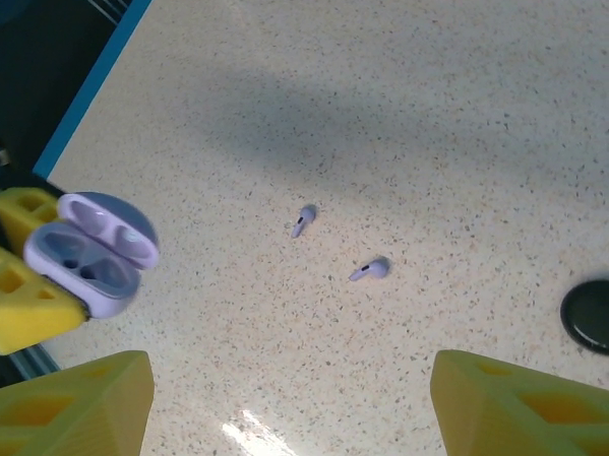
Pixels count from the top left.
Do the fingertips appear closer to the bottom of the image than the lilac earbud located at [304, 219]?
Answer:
yes
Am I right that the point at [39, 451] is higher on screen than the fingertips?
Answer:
no
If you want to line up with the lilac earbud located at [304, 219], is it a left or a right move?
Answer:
right
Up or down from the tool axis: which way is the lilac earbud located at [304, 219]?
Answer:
down
